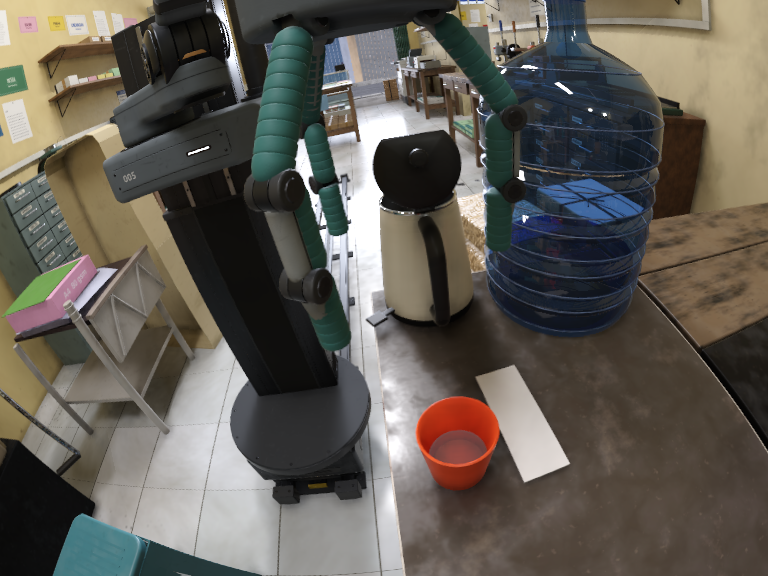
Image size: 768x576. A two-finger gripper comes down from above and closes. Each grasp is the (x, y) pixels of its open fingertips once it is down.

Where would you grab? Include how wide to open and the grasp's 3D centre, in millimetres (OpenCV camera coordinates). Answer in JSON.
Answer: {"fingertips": [[419, 464], [496, 461]], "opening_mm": 90, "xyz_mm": [85, 202, 386]}

